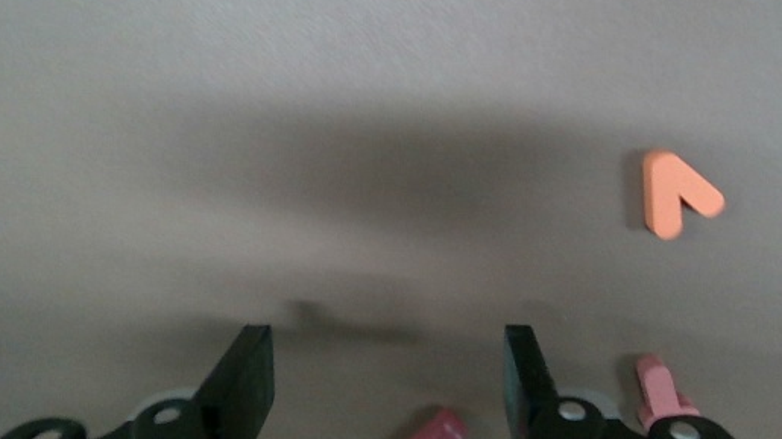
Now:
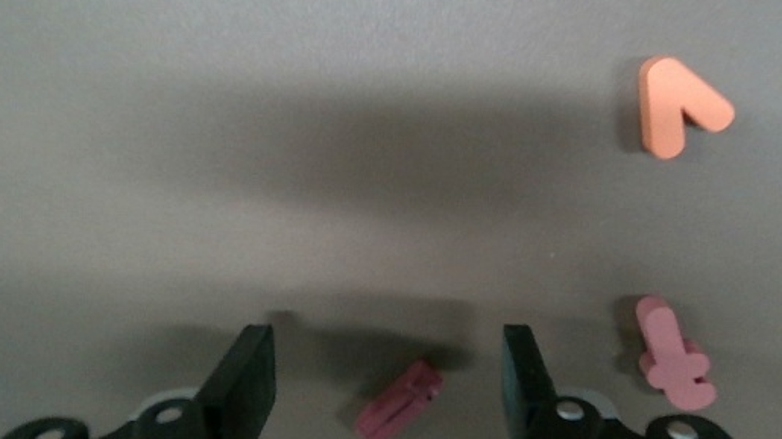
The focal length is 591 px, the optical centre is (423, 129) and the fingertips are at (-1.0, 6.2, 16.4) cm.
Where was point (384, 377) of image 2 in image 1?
[413, 425]
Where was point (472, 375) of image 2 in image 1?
[492, 422]
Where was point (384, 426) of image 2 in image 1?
out of view
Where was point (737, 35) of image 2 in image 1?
[727, 133]
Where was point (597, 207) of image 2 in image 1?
[604, 274]
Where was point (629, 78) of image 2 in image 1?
[634, 166]
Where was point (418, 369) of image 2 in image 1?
[443, 417]
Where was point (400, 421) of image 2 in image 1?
out of view
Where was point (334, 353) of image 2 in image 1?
[364, 396]
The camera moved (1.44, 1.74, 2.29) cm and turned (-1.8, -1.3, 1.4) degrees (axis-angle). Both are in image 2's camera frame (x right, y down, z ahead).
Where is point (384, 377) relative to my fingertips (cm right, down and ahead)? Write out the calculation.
In image 1: (413, 425)
Lens distortion: small
With the camera's turn undone = (413, 425) rotated by (1.8, 1.3, -1.4) degrees = (433, 402)
Parallax in x = 433 - 384 = 49 px
Pixels from centre = 433 - 423 = 10 px
Depth = (focal length × move right - pixels from centre × move ahead) / parallax = (591 × 1.44 - 10 × 2.29) / 49 = (851.04 - 22.9) / 49 = 828.14 / 49 = 16.9 cm
Right of the camera = (x - centre x) × depth / focal length = (384 - 423) × 16.9 / 591 = -1.1 cm
Down from the camera = (y - centre y) × depth / focal length = (377 - 129) × 16.9 / 591 = 7.1 cm
From the fingertips = (right, down, depth) - fingertips = (-1.1, 7.1, 16.9) - (-1.0, 6.2, 16.4) = (-0.1, 0.9, 0.5) cm
Would the fingertips close on that exact spot? yes
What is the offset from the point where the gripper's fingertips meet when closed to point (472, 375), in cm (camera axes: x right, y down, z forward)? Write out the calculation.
In image 1: (492, 422)
Lens distortion: small
With the camera's turn undone = (492, 422) rotated by (1.8, 1.3, -1.4) degrees = (511, 398)
Parallax in x = 511 - 472 = 39 px
Pixels from centre = 511 - 423 = 88 px
Depth = (focal length × move right - pixels from centre × move ahead) / parallax = (591 × 1.44 - 88 × 2.29) / 39 = (851.04 - 201.52) / 39 = 649.52 / 39 = 16.7 cm
Right of the camera = (x - centre x) × depth / focal length = (472 - 423) × 16.7 / 591 = 1.4 cm
Down from the camera = (y - centre y) × depth / focal length = (375 - 129) × 16.7 / 591 = 7.0 cm
From the fingertips = (right, down, depth) - fingertips = (1.4, 7.0, 16.7) - (-1.0, 6.2, 16.4) = (2.4, 0.8, 0.3) cm
Would the fingertips close on that exact spot? maybe
